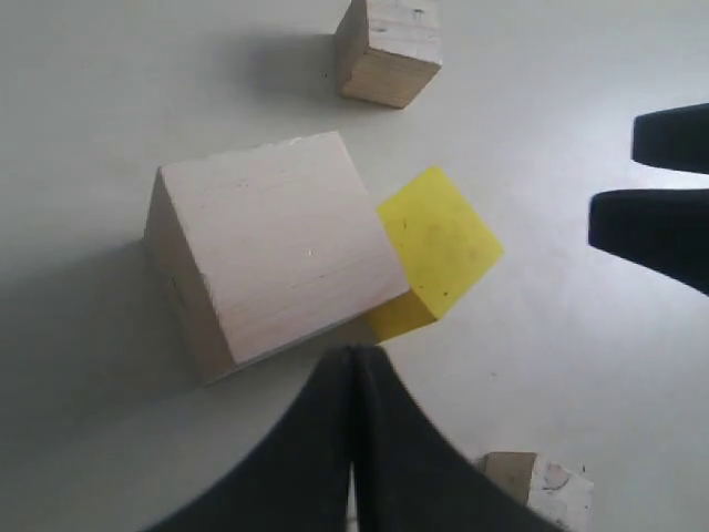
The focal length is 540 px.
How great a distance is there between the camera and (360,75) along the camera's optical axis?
33.2 cm

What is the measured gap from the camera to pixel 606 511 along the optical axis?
1.073 feet

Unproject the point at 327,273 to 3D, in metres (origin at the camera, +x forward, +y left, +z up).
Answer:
(0.216, 0.010, -0.013)

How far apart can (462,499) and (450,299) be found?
0.649ft

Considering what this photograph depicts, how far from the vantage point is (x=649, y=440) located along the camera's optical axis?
1.176 feet

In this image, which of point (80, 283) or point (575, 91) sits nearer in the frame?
point (80, 283)

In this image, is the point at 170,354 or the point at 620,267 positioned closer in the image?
the point at 170,354

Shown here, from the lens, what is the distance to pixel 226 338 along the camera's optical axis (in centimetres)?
19.2

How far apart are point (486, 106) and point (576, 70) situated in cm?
11.4

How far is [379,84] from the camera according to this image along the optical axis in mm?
341

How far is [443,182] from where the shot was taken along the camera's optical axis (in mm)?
283

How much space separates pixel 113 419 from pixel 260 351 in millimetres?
92

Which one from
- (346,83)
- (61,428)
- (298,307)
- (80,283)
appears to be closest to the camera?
(298,307)

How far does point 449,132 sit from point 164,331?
0.23 m

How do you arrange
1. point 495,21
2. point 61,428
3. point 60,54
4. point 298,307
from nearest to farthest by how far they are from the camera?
1. point 298,307
2. point 61,428
3. point 60,54
4. point 495,21

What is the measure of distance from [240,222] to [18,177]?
125 millimetres

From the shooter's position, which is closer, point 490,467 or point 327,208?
point 327,208

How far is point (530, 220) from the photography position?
382 millimetres

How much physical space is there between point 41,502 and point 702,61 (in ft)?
2.11

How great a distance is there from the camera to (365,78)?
33.5cm

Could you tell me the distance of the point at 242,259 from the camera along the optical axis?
204 millimetres

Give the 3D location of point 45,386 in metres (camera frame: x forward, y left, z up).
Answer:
(0.234, 0.130, -0.062)

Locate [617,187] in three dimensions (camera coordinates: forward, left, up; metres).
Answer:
(0.431, -0.208, 0.042)
